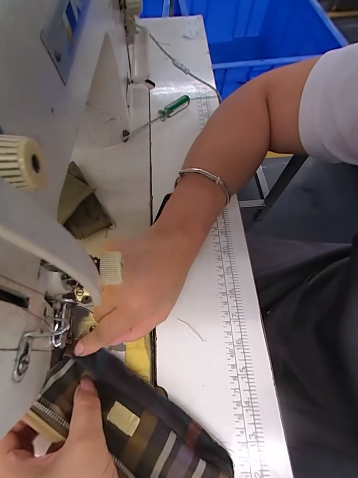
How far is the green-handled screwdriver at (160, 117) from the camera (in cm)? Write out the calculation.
Opposite edges: (122, 138), (190, 98)
Physical size across the line of sight ≈ 12.2 cm
Size in the image = √((190 − 122)² + (138 − 98)²) = 79 px
Focal length ≈ 240 px
Depth = focal length × physical size / size in the image = 240 × 12.2 / 79 = 37.1 cm
